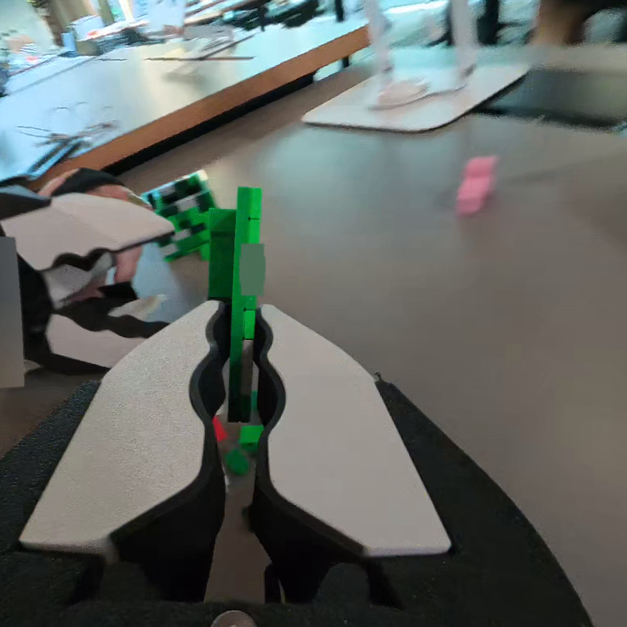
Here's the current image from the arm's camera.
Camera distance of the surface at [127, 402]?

about 0.081 m

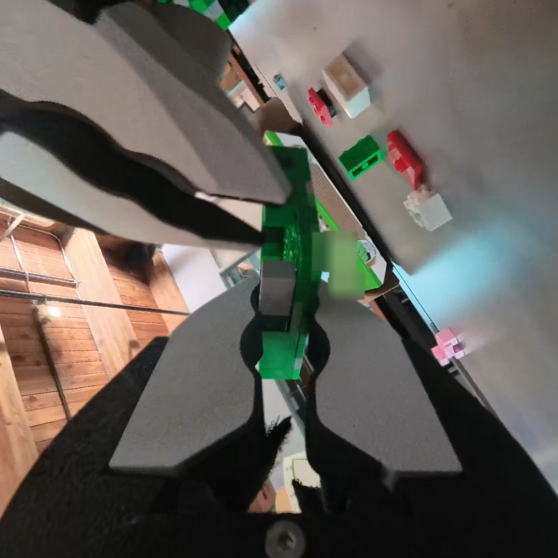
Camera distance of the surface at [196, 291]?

about 4.823 m

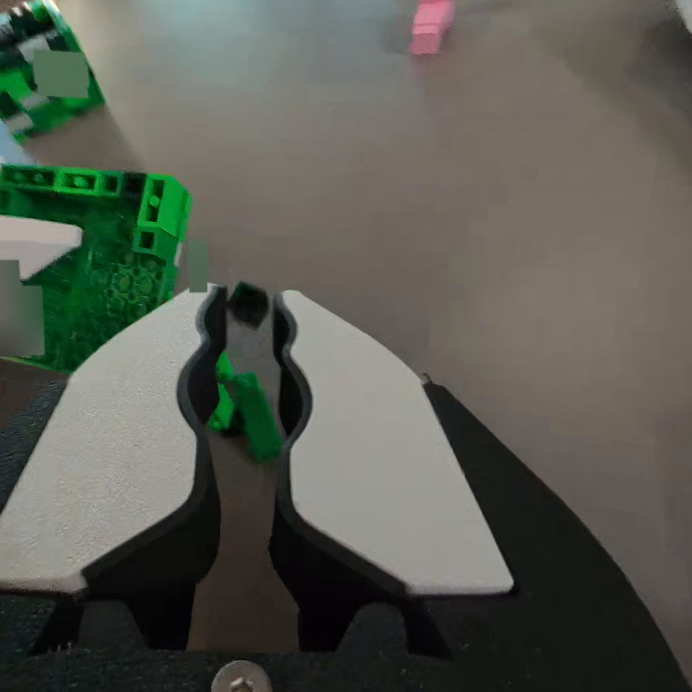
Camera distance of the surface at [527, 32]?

about 0.308 m

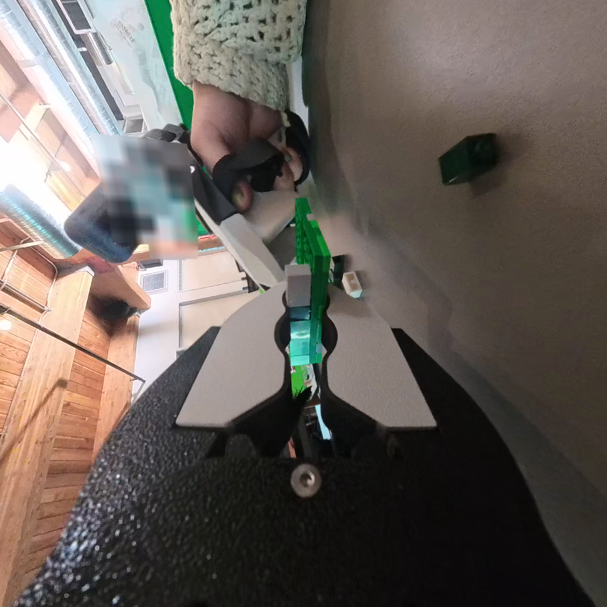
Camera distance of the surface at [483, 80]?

about 0.063 m

